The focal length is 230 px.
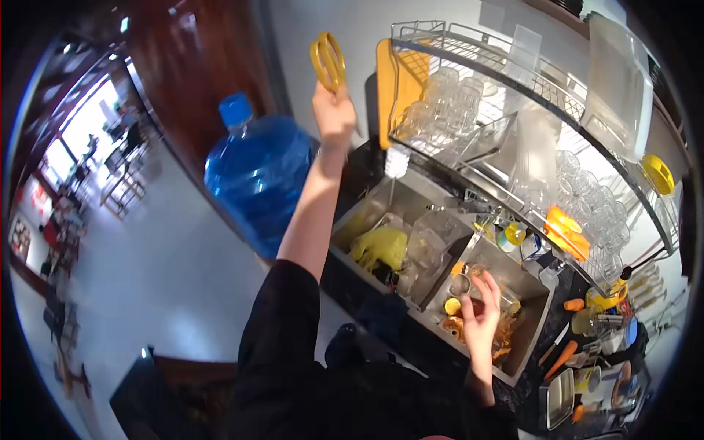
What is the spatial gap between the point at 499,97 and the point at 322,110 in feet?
1.890

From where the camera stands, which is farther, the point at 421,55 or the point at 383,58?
the point at 421,55

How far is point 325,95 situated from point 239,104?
0.638 ft

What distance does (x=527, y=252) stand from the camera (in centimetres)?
62.4

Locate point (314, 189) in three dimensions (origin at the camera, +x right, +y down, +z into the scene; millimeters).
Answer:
(-51, -48, 295)

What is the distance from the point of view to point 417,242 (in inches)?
35.13

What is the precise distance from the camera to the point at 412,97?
0.568 metres

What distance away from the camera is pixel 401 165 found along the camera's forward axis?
2.567 feet

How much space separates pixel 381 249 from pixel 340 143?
64.1 cm

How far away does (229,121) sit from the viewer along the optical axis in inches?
14.06

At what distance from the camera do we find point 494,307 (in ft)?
0.987

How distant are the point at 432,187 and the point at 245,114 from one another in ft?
2.281

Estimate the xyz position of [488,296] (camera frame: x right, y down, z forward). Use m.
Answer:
(0.228, 0.120, 0.316)

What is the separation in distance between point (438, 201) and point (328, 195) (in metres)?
0.600

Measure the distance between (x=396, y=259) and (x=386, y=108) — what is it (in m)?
0.552

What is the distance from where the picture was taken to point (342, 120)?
27.9 centimetres

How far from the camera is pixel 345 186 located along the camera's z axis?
0.803 meters

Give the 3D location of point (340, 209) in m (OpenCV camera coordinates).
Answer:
(-0.043, -0.053, 0.781)

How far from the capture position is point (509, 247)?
2.076 ft
